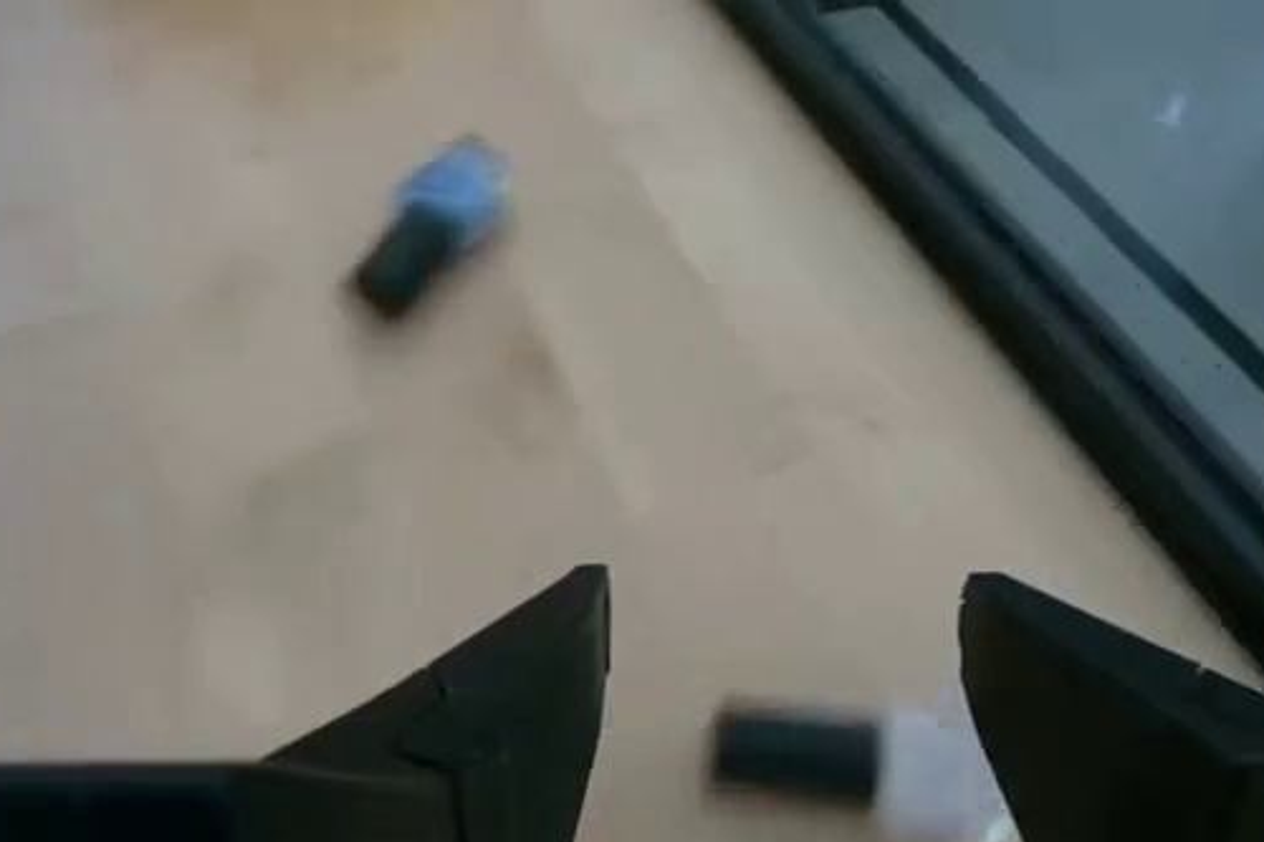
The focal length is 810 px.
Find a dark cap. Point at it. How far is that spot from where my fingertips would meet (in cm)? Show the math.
Where the fingertips would meet: pixel (778, 596), depth ≈ 10.9 cm
Dark cap: pixel (860, 752), depth ≈ 14.9 cm
Ahead = object depth − fingertip depth = 14.9 − 10.9 = 4.0 cm
Right of the fingertips ≈ 1.9 cm
Down from the fingertips ≈ 3.6 cm
Total distance = √(ahead² + right² + down²) = √(4.0² + 1.9² + 3.6²) = 5.7 cm
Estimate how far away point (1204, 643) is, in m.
0.180
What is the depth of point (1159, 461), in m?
0.190
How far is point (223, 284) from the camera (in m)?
0.215
